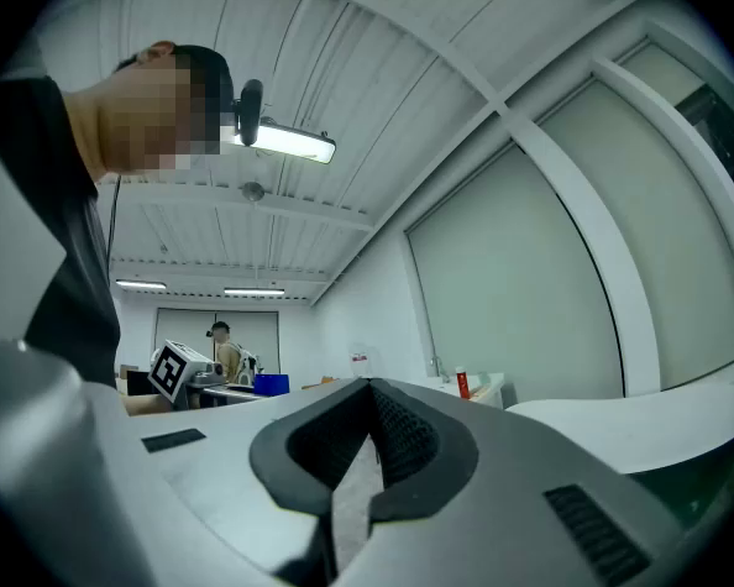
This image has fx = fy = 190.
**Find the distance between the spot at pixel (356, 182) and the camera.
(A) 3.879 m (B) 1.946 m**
(B) 1.946 m

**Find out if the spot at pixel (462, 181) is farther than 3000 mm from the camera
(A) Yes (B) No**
(B) No

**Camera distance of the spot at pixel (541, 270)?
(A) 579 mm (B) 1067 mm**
(B) 1067 mm

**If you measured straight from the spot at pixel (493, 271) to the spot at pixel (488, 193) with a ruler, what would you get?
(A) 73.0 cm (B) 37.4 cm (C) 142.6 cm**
(A) 73.0 cm

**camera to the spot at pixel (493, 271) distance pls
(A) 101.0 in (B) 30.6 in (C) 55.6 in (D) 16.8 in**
(C) 55.6 in

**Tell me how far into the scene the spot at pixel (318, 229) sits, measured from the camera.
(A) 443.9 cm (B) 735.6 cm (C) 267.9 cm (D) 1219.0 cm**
(C) 267.9 cm

